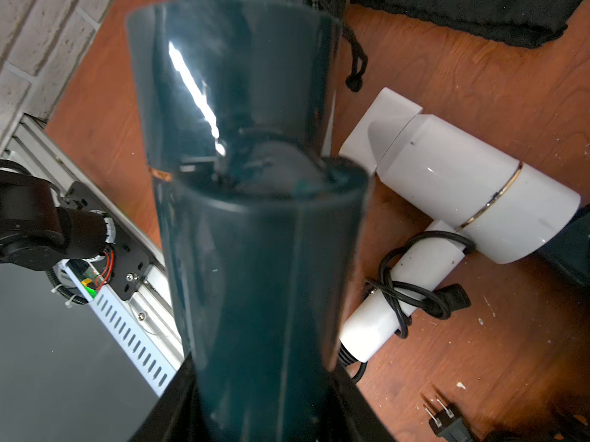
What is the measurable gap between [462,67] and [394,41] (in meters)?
0.07

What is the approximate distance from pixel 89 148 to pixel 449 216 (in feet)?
1.55

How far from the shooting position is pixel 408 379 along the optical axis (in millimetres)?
253

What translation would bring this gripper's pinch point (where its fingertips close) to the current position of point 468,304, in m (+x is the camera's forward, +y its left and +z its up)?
(0.136, -0.155, -0.016)

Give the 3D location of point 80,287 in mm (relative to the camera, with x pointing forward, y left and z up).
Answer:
(317, 307, -89)

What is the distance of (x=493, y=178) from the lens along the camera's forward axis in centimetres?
20.1

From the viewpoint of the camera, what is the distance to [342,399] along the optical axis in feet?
0.24

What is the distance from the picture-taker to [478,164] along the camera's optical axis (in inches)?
8.07

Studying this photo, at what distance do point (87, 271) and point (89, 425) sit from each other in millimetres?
188

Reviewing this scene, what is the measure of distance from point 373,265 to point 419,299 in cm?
5.3

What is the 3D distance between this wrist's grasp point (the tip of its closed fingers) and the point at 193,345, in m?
0.04

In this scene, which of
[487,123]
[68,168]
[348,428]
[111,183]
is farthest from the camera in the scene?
[68,168]

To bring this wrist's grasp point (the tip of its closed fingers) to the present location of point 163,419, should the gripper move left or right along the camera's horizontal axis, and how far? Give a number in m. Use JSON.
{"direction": "left", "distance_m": 0.020}

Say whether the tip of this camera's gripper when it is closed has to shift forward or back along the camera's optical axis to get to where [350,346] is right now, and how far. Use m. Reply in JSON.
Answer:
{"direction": "forward", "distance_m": 0.136}

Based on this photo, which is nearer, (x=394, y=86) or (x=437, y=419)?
(x=437, y=419)

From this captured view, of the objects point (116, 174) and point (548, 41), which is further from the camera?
point (116, 174)

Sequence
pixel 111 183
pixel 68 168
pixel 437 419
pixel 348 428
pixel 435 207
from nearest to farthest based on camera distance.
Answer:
pixel 348 428 → pixel 435 207 → pixel 437 419 → pixel 111 183 → pixel 68 168

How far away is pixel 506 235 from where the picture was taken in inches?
7.97

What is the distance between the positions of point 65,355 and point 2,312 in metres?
0.15

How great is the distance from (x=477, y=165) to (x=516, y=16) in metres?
0.16

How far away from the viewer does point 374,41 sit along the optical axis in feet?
0.95

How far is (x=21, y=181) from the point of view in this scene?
0.21 meters

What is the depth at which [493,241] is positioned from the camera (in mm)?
207

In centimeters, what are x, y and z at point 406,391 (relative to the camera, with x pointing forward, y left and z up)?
(25.2, -10.2, -14.9)

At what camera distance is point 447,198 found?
0.21 m

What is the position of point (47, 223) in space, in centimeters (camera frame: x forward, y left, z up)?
(22.1, 25.3, -0.3)

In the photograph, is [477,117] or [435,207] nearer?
[435,207]
